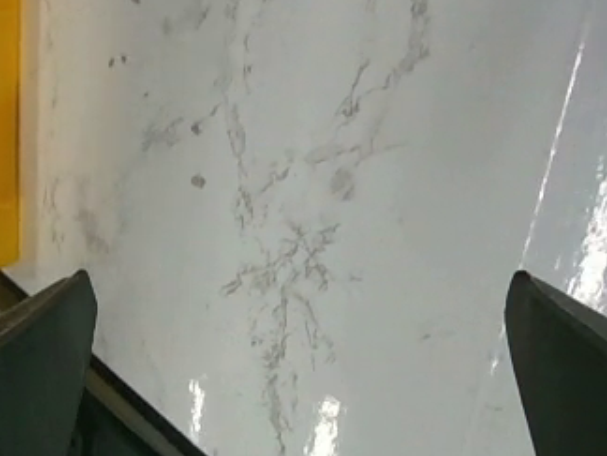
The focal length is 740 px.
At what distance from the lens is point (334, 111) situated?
0.291 m

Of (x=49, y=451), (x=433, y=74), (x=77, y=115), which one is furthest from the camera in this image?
(x=77, y=115)

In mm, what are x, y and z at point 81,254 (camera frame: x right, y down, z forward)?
(-135, 16, 448)

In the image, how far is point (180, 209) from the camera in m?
0.372

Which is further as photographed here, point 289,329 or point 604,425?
point 289,329

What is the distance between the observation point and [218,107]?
340mm

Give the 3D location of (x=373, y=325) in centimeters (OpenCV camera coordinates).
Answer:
(2.8, 3.8, 29.3)

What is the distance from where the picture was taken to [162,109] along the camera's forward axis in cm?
37.0

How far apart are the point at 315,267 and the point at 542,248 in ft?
0.340

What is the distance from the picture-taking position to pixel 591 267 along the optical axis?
22.8 cm

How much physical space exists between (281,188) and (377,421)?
0.104 meters

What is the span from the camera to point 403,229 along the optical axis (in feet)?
0.905

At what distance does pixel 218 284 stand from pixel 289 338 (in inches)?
1.99

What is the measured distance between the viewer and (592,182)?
22.3 cm

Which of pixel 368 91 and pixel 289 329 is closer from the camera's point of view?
pixel 368 91

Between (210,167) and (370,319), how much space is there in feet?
0.365

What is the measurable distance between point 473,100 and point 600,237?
0.062 metres

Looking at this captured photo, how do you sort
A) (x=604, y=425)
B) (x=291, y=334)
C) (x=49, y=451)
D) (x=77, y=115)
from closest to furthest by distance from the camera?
1. (x=604, y=425)
2. (x=49, y=451)
3. (x=291, y=334)
4. (x=77, y=115)

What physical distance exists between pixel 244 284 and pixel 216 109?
0.270 ft

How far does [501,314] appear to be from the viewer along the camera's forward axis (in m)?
0.252

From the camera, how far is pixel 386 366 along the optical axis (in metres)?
0.292

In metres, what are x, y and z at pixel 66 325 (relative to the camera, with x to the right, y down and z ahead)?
(-0.043, 0.018, 0.134)

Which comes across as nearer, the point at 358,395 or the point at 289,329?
the point at 358,395
